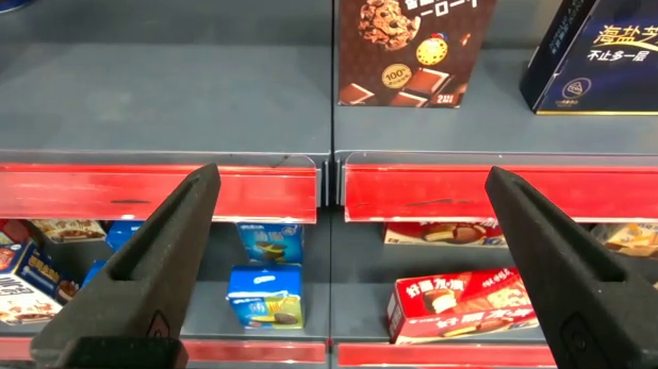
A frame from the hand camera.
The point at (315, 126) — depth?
10.0 in
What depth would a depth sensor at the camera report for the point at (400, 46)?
9.0 in
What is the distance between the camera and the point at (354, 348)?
22.2 in
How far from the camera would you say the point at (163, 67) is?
11.8 in
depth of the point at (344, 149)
9.4 in
